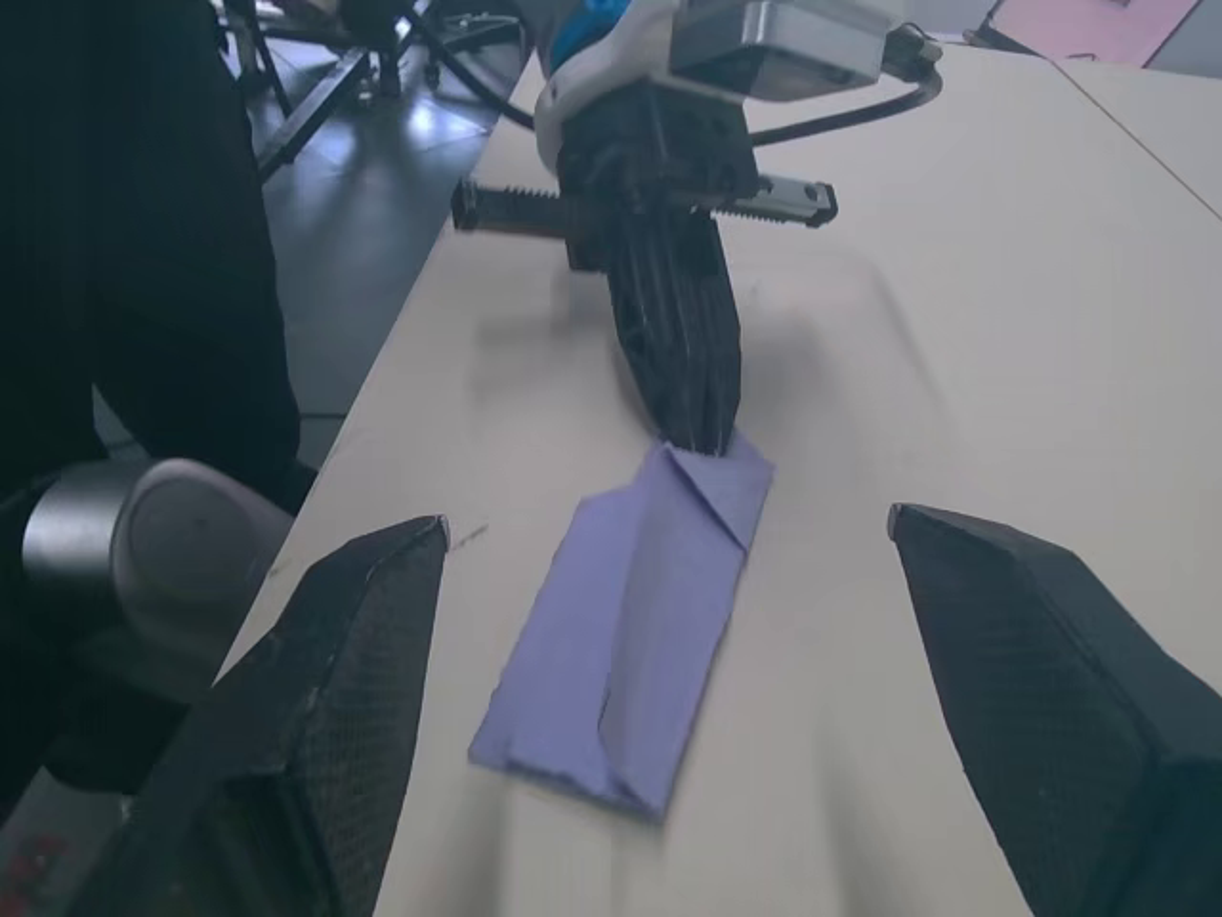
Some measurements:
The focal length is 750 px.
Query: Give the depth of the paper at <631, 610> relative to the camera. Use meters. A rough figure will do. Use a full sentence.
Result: The paper at <631, 610> sits 0.17 m from the camera.
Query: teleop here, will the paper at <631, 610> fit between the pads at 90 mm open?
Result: Yes.
